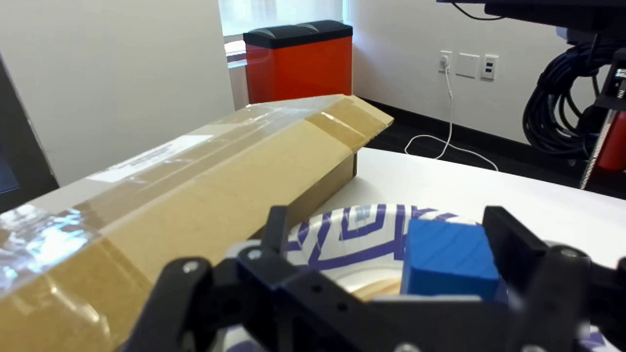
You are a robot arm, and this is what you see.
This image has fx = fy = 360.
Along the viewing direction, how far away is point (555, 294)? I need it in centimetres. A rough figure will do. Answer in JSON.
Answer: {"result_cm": 9}
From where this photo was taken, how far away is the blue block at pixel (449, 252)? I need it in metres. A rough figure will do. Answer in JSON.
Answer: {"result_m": 0.13}
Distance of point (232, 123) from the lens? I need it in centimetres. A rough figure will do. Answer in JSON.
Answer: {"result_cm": 28}
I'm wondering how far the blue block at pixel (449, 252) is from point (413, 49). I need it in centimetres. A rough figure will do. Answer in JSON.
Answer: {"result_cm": 207}
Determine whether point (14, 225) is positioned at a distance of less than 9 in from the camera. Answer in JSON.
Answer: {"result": true}
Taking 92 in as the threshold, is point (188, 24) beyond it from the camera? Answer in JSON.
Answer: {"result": false}
